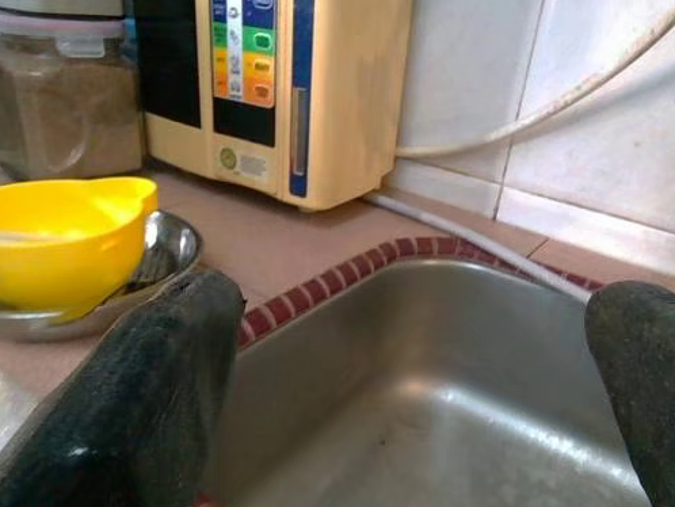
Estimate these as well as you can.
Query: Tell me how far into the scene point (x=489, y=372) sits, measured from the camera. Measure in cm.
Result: Approx. 47.8 cm
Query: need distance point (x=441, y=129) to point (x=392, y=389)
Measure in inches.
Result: Approx. 10.2 in
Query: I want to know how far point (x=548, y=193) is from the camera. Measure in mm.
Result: Approx. 496 mm
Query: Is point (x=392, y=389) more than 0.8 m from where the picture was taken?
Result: No
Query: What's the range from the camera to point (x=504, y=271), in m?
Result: Approx. 0.450 m
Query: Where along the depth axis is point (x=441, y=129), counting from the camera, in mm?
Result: Approx. 541 mm
